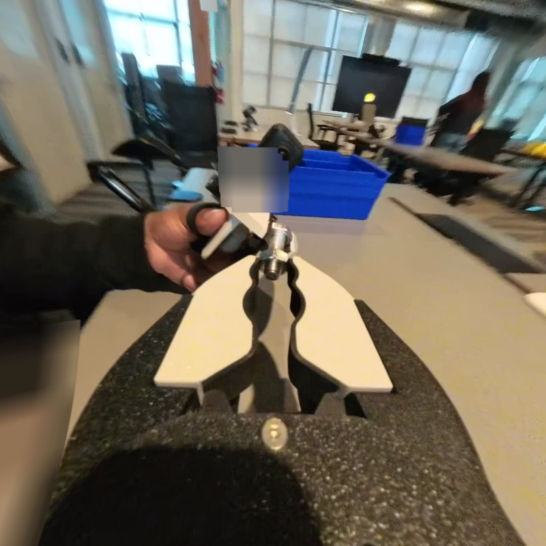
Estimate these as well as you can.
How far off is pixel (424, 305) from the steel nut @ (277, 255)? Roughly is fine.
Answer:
I'd say 0.3 metres.
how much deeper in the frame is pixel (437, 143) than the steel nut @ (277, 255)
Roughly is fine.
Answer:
Around 3.2 metres deeper.
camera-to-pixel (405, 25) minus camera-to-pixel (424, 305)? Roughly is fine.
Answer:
Something like 4.5 metres.
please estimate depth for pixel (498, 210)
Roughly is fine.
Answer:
The depth is 3.5 metres.
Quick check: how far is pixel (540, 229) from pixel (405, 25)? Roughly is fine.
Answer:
That's roughly 5.1 metres.
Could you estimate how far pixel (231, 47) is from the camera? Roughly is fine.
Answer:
The depth is 4.6 metres.
